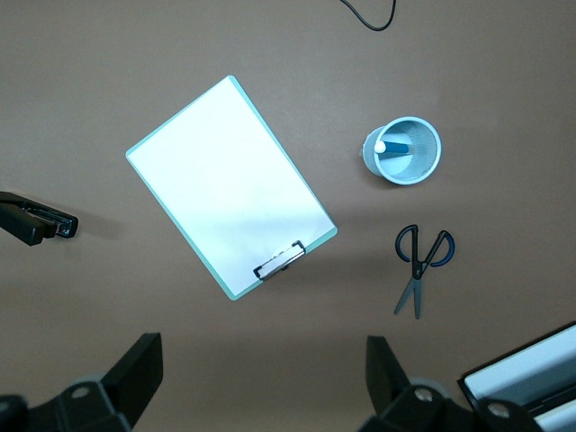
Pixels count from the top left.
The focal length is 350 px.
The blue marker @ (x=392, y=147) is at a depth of 48 centimetres.
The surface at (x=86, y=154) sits 58 centimetres from the camera.
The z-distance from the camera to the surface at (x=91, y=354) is 63 centimetres.
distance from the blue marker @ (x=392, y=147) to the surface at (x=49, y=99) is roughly 55 centimetres
